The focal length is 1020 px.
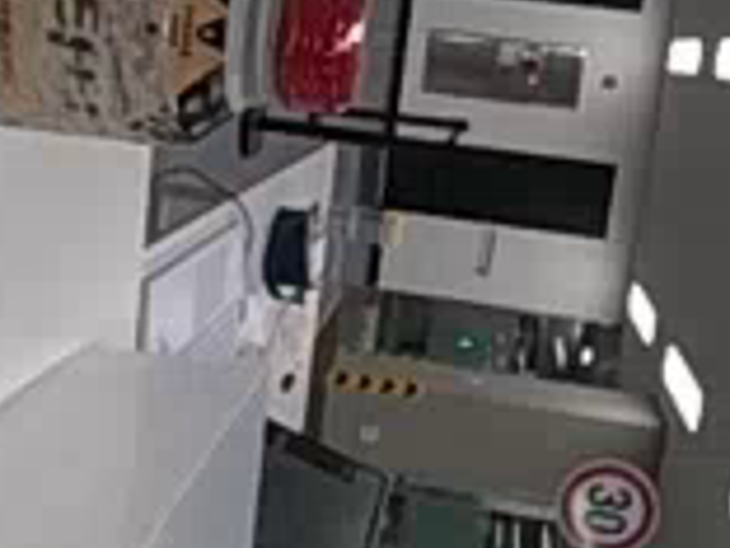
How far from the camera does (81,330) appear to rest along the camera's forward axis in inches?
19.33

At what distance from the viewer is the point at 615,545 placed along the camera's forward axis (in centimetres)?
482.7

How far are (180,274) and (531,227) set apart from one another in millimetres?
9772

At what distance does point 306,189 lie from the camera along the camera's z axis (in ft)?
5.597

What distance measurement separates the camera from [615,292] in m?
10.575

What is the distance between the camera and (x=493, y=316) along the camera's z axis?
10814 millimetres

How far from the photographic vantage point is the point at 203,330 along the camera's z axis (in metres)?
1.144

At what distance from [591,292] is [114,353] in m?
10.420

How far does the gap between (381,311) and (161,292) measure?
1004.8 centimetres

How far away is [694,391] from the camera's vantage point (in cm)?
722.5

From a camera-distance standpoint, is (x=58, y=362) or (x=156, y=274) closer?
(x=58, y=362)

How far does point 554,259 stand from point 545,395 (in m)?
2.598

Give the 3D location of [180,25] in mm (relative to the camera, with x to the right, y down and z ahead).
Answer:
(-46, -62, 246)

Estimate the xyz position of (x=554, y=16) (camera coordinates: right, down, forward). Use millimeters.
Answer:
(1907, -2622, 10186)

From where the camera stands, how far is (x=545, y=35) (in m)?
10.233

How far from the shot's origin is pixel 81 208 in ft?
1.544

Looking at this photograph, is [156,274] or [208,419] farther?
[156,274]

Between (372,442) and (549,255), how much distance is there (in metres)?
3.348

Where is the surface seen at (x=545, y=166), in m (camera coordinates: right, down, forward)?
(1.839, -1.125, 10.472)
